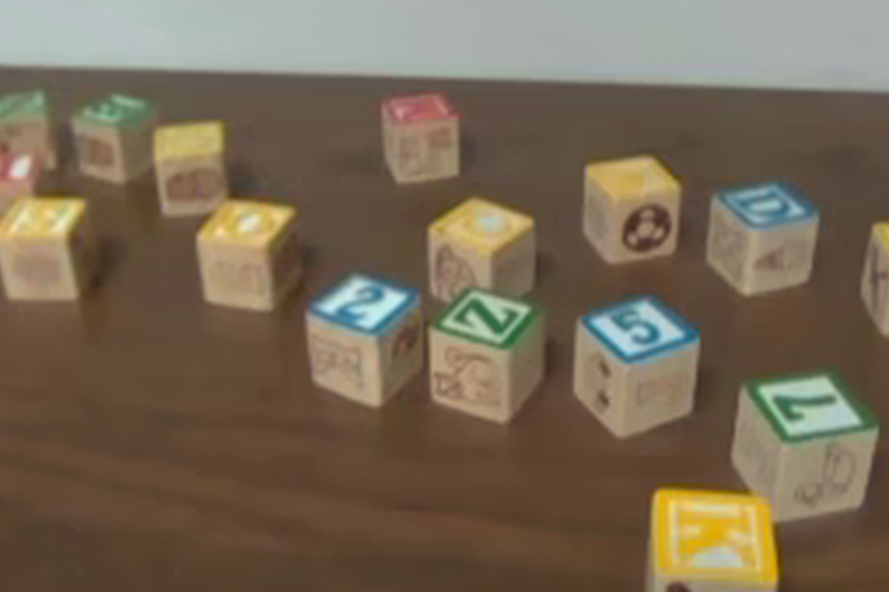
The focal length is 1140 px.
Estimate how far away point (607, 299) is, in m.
0.441
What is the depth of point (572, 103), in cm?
60.1
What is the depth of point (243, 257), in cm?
43.2
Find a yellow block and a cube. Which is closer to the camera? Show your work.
Yellow block: at (712, 537), depth: about 29.2 cm
Cube: at (806, 436), depth: about 32.4 cm
Depths: 29.2 < 32.4
Closer to the camera: yellow block
